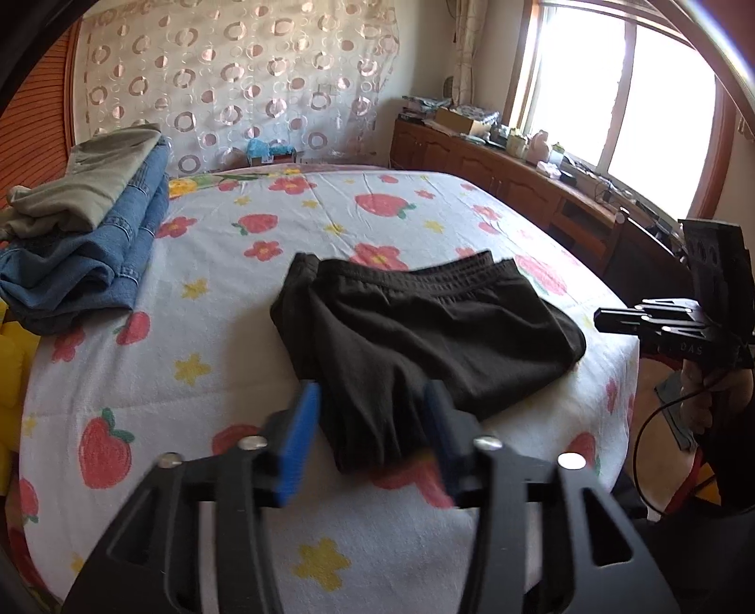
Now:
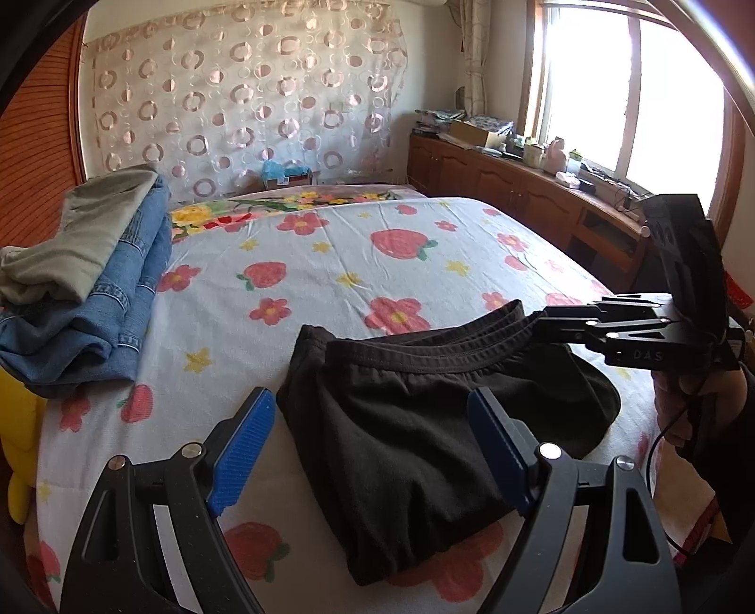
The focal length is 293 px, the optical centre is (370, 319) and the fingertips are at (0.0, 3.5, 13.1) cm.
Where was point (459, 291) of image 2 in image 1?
[435, 243]
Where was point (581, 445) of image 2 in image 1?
[547, 368]
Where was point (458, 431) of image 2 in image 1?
[433, 340]
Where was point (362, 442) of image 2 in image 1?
[349, 335]
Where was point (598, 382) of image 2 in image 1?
[564, 321]
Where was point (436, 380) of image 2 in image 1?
[413, 296]
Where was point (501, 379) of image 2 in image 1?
[472, 304]
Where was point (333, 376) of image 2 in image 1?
[323, 287]
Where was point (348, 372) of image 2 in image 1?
[337, 282]
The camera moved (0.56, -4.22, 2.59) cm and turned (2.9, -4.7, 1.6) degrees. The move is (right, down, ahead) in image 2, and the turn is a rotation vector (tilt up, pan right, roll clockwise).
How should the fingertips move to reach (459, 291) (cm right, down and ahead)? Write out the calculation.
Same point in image 1: (435, 243)
Lens distortion: small
Corrected for the turn = (435, 243) rotated by (-2.9, 4.7, -1.6) degrees = (458, 255)
Shift in y = 255 - 291 = -36 px
Pixels from centre = 255 - 319 = -64 px
Depth = (focal length * move down - pixels from centre * move ahead) / shift = (293 * (-4.22) - (-64) * 2.59) / (-36) = (-1236.46 - (-165.76)) / (-36) = -1070.7 / (-36) = 29.7 cm
Right of the camera ~ 9.4 cm
Down from the camera ~ -3.0 cm
Offset = (right, down, depth) - fingertips = (9.4, -3.0, 29.7) - (0.0, 3.5, 13.1) = (9.4, -6.5, 16.6) cm
Between the fingers? no
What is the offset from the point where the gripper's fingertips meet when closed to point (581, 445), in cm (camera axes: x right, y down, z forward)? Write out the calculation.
Same point in image 1: (547, 368)
Lens distortion: too large to triangulate
Depth by eye ~ 14.1 cm
Right of the camera ~ 13.8 cm
Down from the camera ~ 8.2 cm
Offset = (right, down, depth) - fingertips = (13.8, 8.2, 14.1) - (0.0, 3.5, 13.1) = (13.8, 4.7, 1.0) cm
Between the fingers? no
